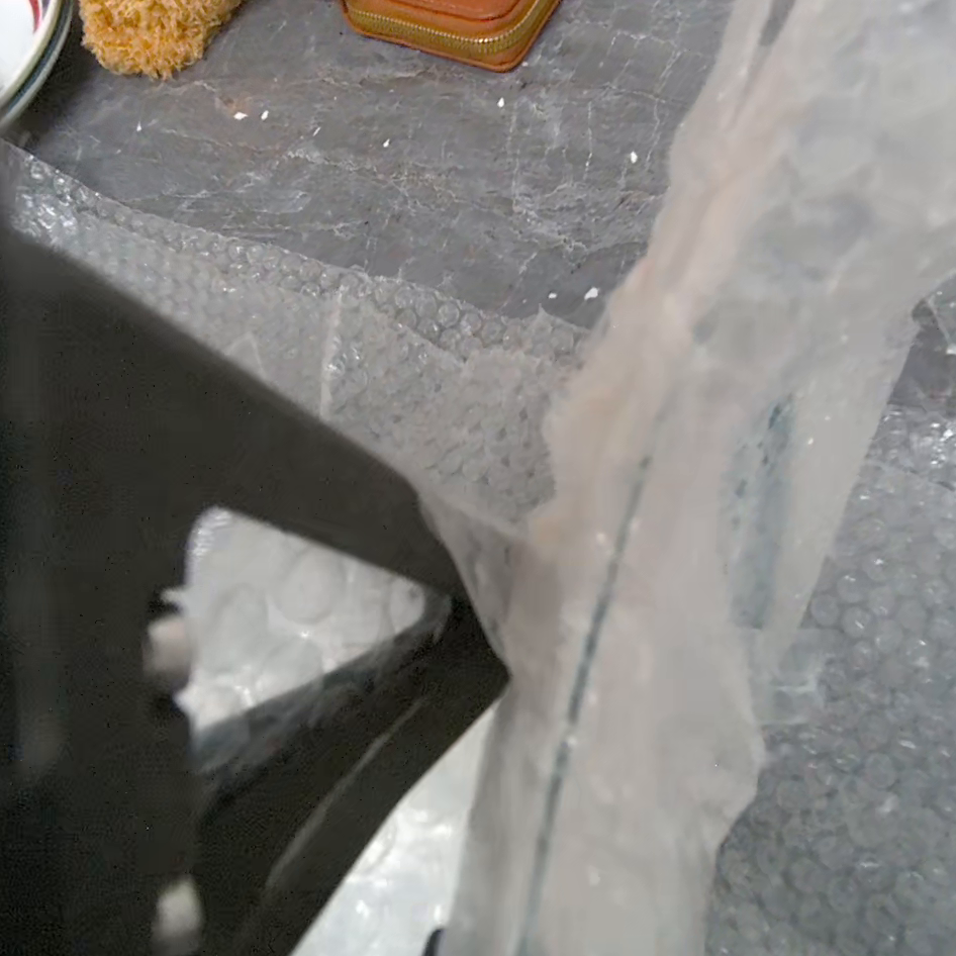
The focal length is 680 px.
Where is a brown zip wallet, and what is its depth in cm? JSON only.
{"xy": [468, 15], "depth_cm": 30.9}
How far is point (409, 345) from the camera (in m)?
0.284
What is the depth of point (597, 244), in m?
0.285
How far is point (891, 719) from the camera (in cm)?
21.2
